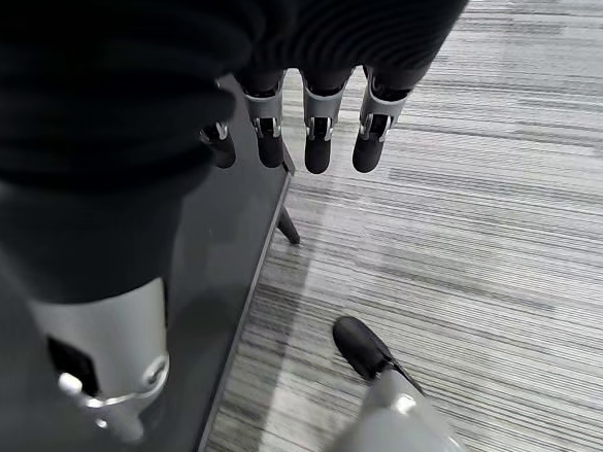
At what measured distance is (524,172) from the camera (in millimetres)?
632

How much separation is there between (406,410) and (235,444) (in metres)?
0.422

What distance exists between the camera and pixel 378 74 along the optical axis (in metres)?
0.096

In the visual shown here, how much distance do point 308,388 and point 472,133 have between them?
0.596m

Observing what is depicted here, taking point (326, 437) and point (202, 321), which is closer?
point (202, 321)

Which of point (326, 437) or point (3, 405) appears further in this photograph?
point (326, 437)

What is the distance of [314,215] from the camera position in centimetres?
69.4

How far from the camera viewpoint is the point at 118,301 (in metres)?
0.073

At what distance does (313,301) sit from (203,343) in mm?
320

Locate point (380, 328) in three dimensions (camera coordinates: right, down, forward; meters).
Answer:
(0.141, 0.183, 0.576)

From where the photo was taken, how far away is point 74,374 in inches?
3.43

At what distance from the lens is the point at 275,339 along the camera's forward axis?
60.8cm

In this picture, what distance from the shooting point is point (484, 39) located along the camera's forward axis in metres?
0.768

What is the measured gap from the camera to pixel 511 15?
0.775 m

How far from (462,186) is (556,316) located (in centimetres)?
26.9

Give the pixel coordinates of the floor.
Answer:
(494, 183)

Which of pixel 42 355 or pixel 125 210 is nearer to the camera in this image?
pixel 125 210

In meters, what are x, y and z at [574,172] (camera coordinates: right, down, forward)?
(0.497, -0.097, 0.612)
